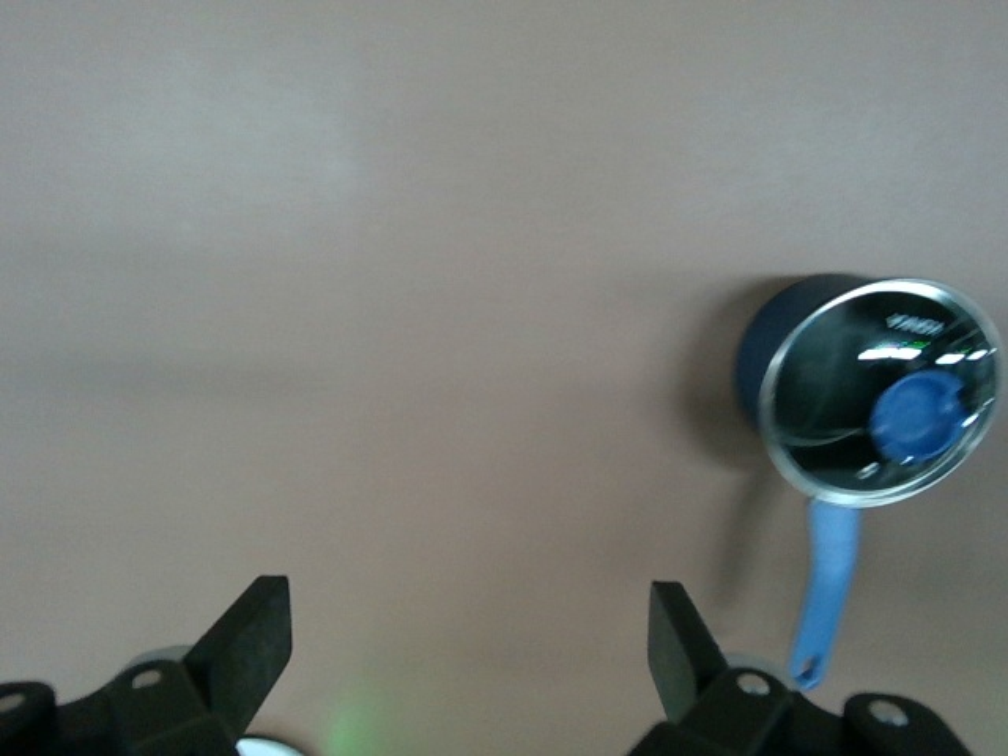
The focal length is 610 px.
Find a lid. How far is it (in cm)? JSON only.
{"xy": [904, 389], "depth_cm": 39.9}
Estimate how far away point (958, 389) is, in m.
0.39
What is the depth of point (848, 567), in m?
0.48
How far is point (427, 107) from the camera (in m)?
0.47
